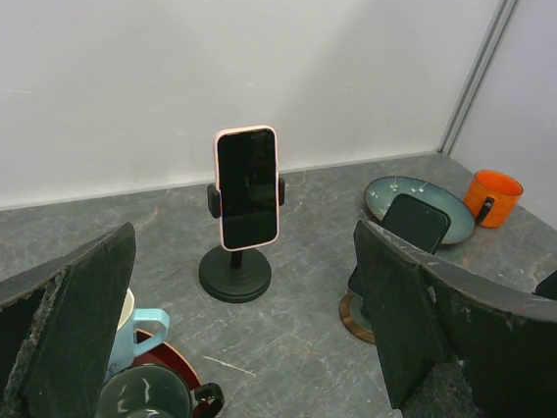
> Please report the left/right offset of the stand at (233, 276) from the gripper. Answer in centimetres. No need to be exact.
That's 2 centimetres left.
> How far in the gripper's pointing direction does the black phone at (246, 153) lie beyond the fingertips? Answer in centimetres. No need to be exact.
23 centimetres or so.
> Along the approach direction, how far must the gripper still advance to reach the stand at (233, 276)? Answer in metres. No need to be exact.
Looks like 0.18 metres.
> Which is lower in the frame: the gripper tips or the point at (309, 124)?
The gripper tips are lower in the frame.
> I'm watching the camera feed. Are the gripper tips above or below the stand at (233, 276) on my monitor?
The gripper tips appear above the stand at (233, 276) in the picture.
